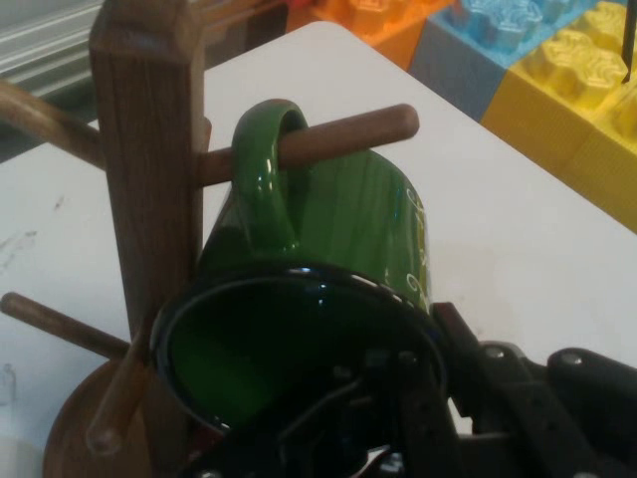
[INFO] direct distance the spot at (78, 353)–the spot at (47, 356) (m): 0.019
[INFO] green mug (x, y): (348, 220)
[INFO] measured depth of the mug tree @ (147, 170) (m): 0.164
